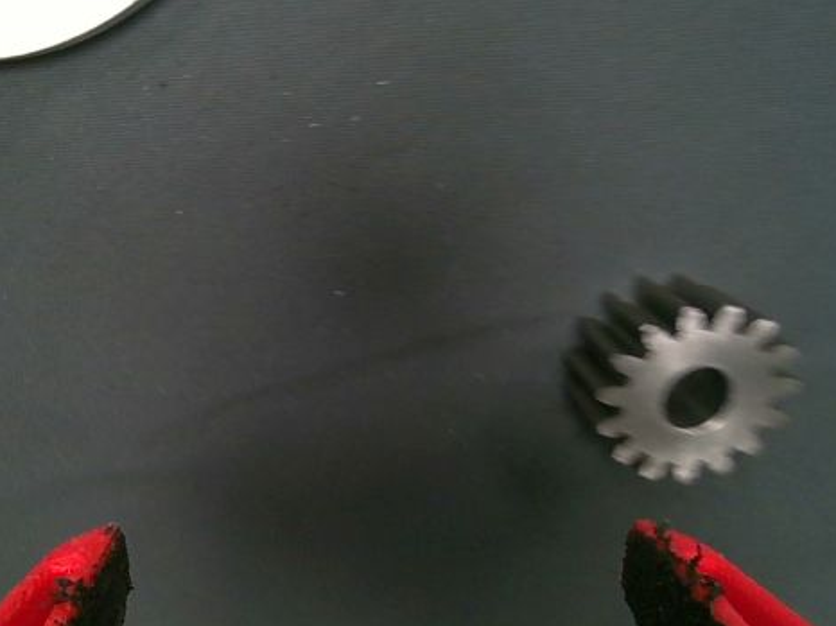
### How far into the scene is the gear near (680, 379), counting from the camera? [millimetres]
152 mm

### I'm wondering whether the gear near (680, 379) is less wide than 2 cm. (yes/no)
no

